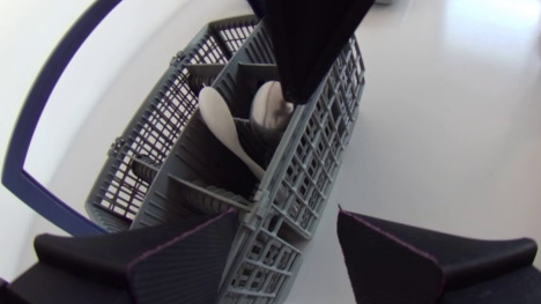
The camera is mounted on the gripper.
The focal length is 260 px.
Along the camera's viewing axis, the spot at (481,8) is 0.278 m out.
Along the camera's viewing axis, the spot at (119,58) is 0.586 m out.
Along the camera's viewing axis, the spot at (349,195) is 0.226 m out.
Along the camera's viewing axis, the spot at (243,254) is 0.120 m out.
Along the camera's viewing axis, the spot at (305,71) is 0.108 m out.
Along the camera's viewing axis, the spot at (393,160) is 0.226 m out.
